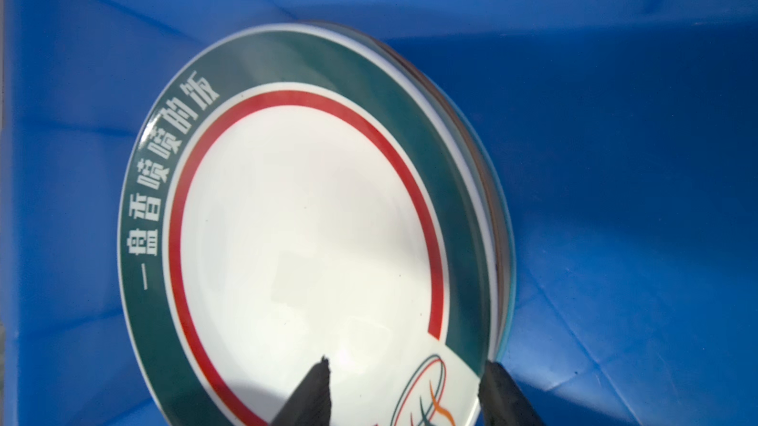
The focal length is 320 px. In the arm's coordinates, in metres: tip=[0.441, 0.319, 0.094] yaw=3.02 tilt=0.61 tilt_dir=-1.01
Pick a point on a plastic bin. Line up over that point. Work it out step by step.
Plastic bin: pixel (662, 170)
Where the gripper would land: (435, 338)
Error right in the image ≈ 0.081 m
Error up in the image ≈ 0.060 m
Image right, in the arm's axes = (cos(yaw), sin(yaw)) = (cos(3.02), sin(3.02)) = (-0.993, 0.121)
Image up, in the arm's axes = (-sin(yaw), cos(yaw)) = (-0.121, -0.993)
Move = error right × image right + error up × image up = 0.081 × (-0.993, 0.121) + 0.060 × (-0.121, -0.993) = (-0.088, -0.050) m
New position = tip + move = (0.441, 0.319) + (-0.088, -0.050) = (0.353, 0.269) m
Length of the move = √((-0.088)² + (-0.050)²) = 0.101 m
Lined up before the move (within 0.02 m)? 0.101 ≥ 0.02, so no
